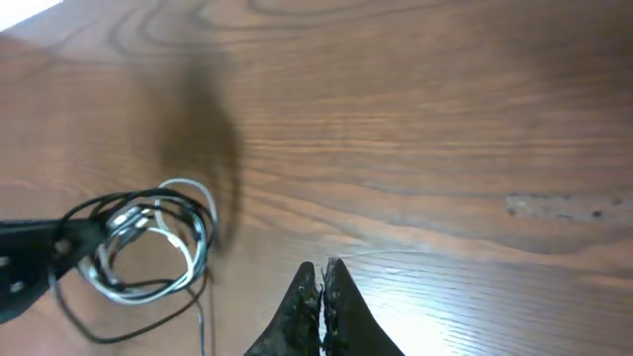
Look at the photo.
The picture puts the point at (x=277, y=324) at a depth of 0.061 m.
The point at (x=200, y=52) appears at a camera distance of 0.390 m.
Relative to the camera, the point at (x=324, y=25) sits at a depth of 0.301 m.
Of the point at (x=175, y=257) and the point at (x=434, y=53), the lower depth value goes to the point at (x=434, y=53).
